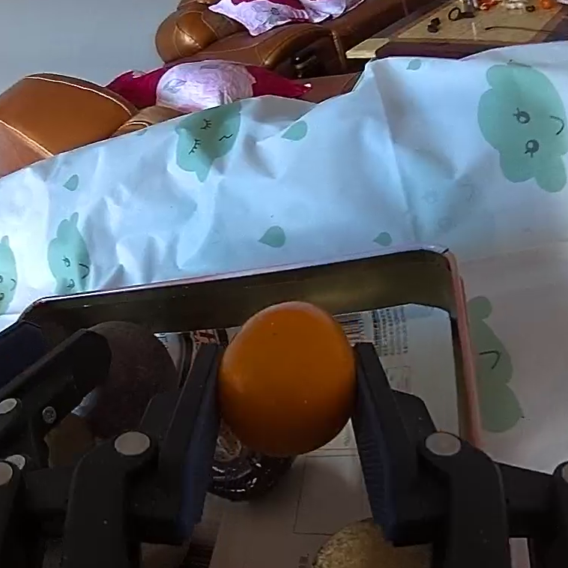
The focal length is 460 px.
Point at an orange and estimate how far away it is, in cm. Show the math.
Pixel: (286, 375)
Edges: (218, 378), (354, 378)
Size in pixels = 354 - 218 = 136 px
Actual size ~ 3.1 cm
Depth = focal length * actual size / size in pixels = 460 * 3.1 / 136 = 10.5 cm
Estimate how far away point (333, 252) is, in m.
0.229
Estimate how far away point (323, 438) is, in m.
0.099
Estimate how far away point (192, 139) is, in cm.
25.9
